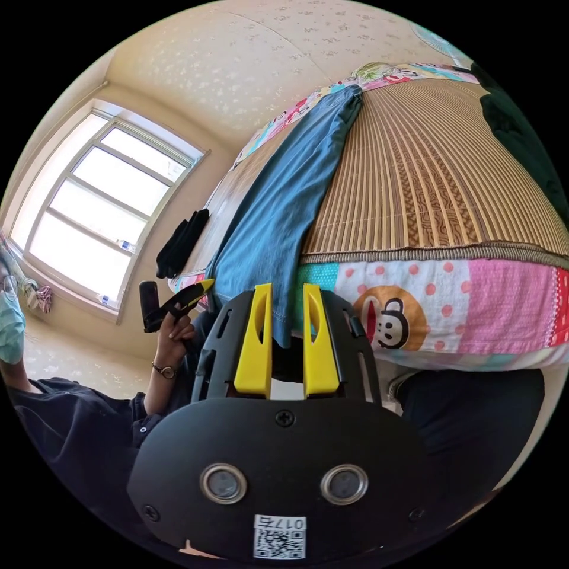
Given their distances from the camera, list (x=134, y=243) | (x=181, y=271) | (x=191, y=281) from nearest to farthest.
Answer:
(x=191, y=281) → (x=181, y=271) → (x=134, y=243)

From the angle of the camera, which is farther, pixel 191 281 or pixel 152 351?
pixel 152 351

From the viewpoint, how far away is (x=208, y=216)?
69.9cm

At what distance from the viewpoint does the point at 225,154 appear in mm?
1378

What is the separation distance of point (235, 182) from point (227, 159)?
4.033ft

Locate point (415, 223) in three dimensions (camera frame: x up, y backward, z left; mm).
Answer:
(56, -105, -111)

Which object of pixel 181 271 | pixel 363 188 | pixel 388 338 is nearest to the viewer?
pixel 388 338

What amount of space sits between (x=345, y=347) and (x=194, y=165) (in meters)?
1.870

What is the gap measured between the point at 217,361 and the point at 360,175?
0.798 ft

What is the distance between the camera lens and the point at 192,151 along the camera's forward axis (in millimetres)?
1200

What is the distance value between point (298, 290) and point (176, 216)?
1490mm

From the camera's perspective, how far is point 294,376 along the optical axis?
55.0 cm

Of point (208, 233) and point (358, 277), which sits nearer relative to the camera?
point (358, 277)

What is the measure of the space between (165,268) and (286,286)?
0.704 m

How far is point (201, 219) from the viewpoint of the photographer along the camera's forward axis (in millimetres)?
676

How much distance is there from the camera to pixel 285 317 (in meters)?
0.163

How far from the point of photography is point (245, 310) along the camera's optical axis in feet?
0.310

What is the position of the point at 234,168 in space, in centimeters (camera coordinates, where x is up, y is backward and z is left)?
(78.8, -88.6, 30.9)

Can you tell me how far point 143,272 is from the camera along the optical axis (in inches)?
40.72

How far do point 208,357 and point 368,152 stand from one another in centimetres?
30.8

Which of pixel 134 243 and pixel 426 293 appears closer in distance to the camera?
pixel 426 293

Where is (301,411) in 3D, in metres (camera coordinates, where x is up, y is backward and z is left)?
(-0.040, -0.046, -0.006)

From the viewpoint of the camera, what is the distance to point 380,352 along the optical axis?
5.18 inches
